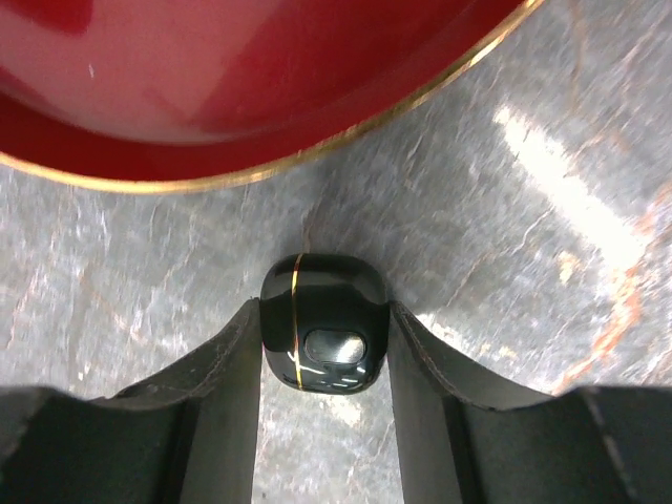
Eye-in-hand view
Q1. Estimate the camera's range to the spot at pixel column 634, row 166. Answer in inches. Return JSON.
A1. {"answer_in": 4.6}

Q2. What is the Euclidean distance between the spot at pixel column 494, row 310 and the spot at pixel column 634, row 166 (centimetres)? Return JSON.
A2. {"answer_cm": 6.1}

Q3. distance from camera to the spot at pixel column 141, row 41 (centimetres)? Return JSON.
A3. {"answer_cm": 13.1}

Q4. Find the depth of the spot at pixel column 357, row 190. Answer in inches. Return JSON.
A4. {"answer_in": 5.4}

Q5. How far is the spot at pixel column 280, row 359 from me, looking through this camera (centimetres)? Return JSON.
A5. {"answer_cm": 14.0}

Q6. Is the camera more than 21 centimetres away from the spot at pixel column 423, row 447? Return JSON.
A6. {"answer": false}

